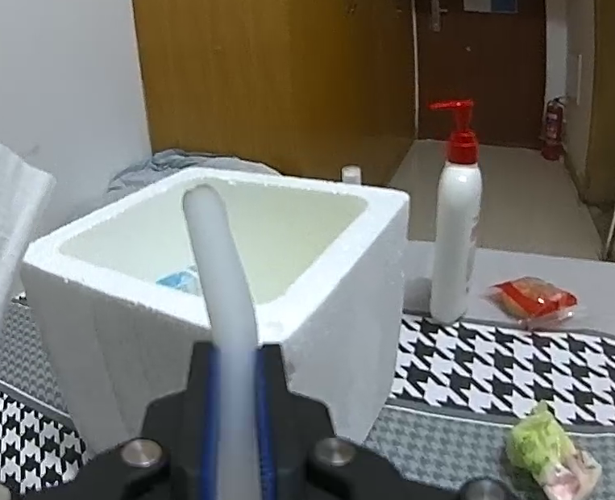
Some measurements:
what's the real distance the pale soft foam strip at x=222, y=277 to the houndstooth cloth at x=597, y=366 1.3 ft
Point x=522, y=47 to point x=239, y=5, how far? 9.1 ft
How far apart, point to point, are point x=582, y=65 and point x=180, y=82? 8.2 ft
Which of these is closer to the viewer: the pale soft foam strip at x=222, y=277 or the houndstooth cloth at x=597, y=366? the pale soft foam strip
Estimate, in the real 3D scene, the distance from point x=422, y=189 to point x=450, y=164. 8.4 ft
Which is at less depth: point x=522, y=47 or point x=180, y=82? point x=180, y=82
